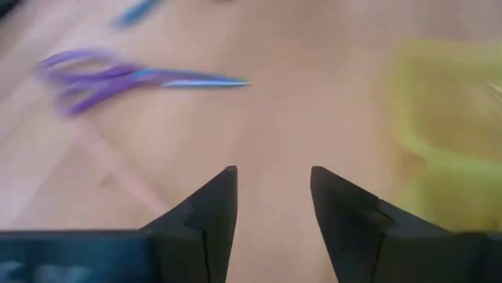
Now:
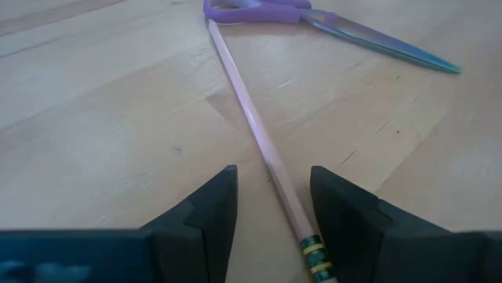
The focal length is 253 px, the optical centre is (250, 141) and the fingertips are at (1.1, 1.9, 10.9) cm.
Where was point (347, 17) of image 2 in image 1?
[165, 68]
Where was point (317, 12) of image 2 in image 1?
[143, 74]
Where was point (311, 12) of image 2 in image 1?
[139, 76]
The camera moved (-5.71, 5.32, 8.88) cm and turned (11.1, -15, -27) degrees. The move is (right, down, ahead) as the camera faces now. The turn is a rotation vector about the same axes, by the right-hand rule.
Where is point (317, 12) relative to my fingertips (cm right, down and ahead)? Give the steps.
In image 1: (143, 74)
Lens distortion: small
Without the rotation = (143, 74) rotated by (-11.1, 15, 27) degrees = (242, 103)
Shift in y = 103 − 12 = 91 px
Pixels from centre = 103 − 141 = -38 px
Depth = (focal length × move down − pixels from centre × move ahead) / shift = (253 × 5.32 − (-38) × 8.88) / 91 = (1345.96 − (-337.44)) / 91 = 1683.4 / 91 = 18.5 cm
Right of the camera = (x − centre x) × depth / focal length = (317 − 250) × 18.5 / 253 = 4.9 cm
Down from the camera = (y − centre y) × depth / focal length = (12 − 141) × 18.5 / 253 = -9.4 cm
Offset = (right, down, depth) − fingertips = (4.9, -9.4, 18.5) − (1.1, 1.9, 10.9) = (3.8, -11.3, 7.6) cm
Between the fingers? no
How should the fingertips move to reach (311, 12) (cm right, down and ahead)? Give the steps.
In image 1: (139, 76)
Lens distortion: small
Without the rotation = (139, 76) rotated by (-11.1, 15, 27) degrees = (238, 103)
Shift in y = 103 − 12 = 91 px
Pixels from centre = 103 − 141 = -38 px
Depth = (focal length × move down − pixels from centre × move ahead) / shift = (253 × 5.32 − (-38) × 8.88) / 91 = (1345.96 − (-337.44)) / 91 = 1683.4 / 91 = 18.5 cm
Right of the camera = (x − centre x) × depth / focal length = (311 − 250) × 18.5 / 253 = 4.5 cm
Down from the camera = (y − centre y) × depth / focal length = (12 − 141) × 18.5 / 253 = -9.4 cm
Offset = (right, down, depth) − fingertips = (4.5, -9.4, 18.5) − (1.1, 1.9, 10.9) = (3.4, -11.3, 7.6) cm
Between the fingers? no
